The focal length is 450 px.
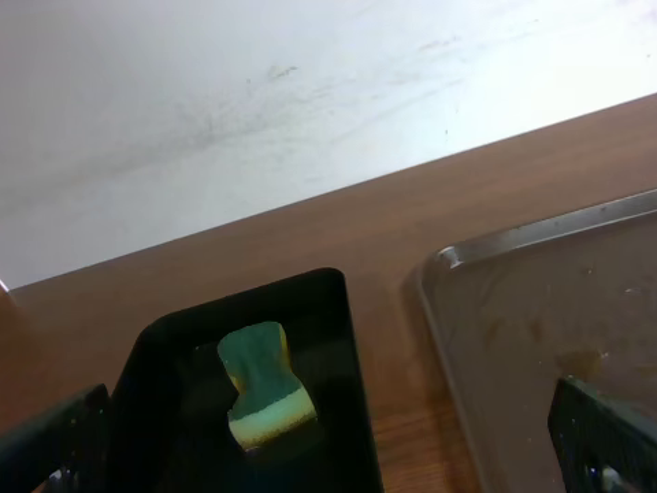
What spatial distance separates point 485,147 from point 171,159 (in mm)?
429

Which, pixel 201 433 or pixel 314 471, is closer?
pixel 314 471

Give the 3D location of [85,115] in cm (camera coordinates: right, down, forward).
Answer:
(-31.7, -17.1, 58.0)

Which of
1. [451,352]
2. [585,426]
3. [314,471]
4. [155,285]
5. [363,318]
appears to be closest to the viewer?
[585,426]

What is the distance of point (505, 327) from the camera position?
0.308 metres

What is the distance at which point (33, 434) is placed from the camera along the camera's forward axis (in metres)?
0.071

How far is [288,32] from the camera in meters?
0.534

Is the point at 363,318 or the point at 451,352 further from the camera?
the point at 363,318

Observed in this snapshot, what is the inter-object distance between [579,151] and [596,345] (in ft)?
1.045

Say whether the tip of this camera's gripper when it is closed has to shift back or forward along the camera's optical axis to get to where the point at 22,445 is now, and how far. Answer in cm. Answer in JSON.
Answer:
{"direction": "back", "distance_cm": 2.7}

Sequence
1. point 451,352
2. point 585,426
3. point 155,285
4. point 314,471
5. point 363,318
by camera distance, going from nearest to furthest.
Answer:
point 585,426 → point 314,471 → point 451,352 → point 363,318 → point 155,285

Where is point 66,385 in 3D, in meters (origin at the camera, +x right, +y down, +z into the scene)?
(-0.260, 0.138, 0.440)

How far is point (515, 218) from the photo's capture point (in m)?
0.434

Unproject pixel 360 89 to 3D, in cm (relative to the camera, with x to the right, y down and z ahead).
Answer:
(4.1, -20.1, 56.9)

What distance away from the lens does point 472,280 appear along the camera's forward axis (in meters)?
0.361

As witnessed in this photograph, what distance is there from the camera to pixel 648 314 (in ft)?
0.913

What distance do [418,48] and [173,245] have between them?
0.433 meters

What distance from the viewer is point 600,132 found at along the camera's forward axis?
0.532 metres

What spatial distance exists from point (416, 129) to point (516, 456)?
453 millimetres

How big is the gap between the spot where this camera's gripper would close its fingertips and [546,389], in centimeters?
21.3

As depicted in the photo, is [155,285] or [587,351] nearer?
[587,351]

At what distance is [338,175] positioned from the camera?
0.627 m

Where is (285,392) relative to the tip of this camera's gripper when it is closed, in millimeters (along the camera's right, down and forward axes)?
(-29, 64, 203)

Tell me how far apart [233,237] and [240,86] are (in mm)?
197

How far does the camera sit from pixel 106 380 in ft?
1.396

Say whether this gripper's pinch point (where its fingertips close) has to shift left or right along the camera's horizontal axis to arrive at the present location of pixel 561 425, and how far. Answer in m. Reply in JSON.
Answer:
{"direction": "right", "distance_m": 0.048}

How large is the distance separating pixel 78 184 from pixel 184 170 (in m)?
0.152
